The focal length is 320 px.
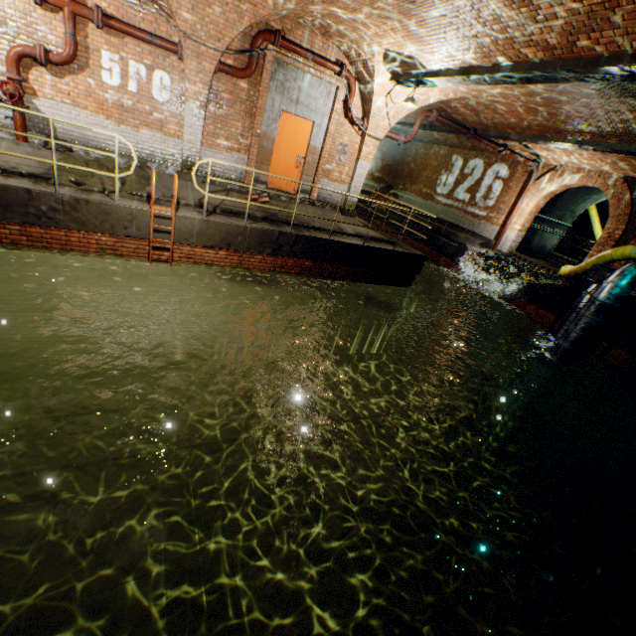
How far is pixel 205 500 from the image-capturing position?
7055 mm

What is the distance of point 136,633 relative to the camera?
5.13 meters

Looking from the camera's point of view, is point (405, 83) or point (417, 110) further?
point (417, 110)

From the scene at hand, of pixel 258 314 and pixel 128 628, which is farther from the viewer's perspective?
pixel 258 314

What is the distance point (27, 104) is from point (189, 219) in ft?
13.7

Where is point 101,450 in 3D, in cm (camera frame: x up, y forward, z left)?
(-303, 725, 493)

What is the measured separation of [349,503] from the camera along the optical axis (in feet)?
26.7

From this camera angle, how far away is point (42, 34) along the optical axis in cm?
656

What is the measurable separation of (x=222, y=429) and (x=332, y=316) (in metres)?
4.95

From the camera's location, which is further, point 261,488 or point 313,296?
point 313,296

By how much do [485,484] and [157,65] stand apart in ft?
47.9

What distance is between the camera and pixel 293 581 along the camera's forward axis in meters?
6.35

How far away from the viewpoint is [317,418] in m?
10.0

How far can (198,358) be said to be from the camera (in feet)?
31.5

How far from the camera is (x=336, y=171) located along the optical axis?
1066cm

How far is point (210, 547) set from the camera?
20.7ft

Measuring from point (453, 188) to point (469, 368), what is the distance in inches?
417

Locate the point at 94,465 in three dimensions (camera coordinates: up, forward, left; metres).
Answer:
(-3.27, 7.05, 4.94)

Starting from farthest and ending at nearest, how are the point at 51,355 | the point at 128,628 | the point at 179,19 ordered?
the point at 51,355 → the point at 179,19 → the point at 128,628

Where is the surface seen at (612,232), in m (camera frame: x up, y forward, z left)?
(3.28, 12.12, -11.23)

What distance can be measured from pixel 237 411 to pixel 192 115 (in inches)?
316

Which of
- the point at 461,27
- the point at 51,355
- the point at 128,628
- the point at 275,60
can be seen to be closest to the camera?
the point at 128,628

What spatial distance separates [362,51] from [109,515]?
12237 millimetres
